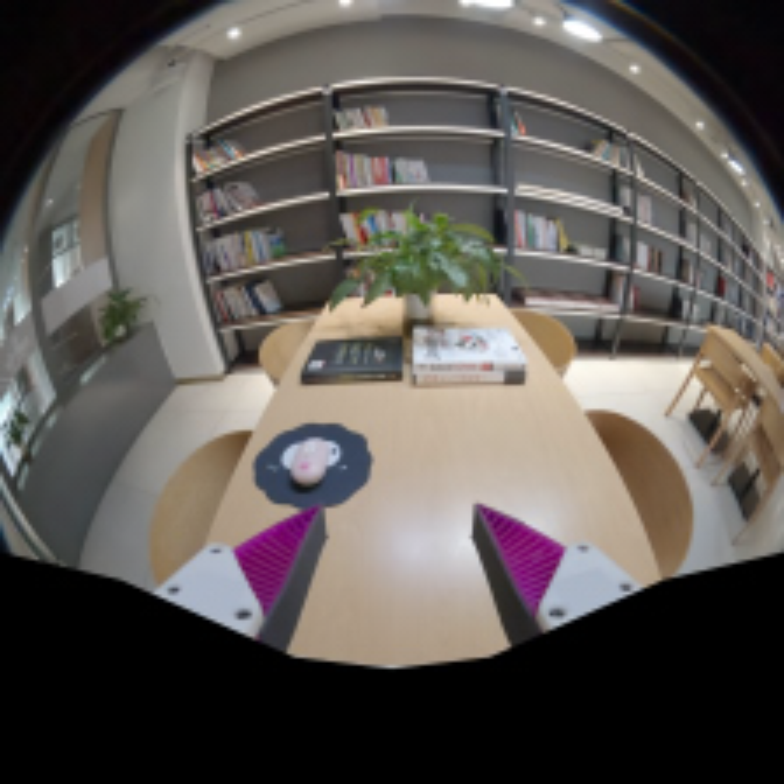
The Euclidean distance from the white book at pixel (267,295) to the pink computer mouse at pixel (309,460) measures 204.7 centimeters.
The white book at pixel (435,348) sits 72.6 centimeters from the camera.
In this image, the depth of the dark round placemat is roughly 49.9 centimeters.
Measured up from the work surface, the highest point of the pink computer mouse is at 3.8 centimeters.
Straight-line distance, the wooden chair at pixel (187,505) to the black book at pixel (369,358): 55.1 centimeters.
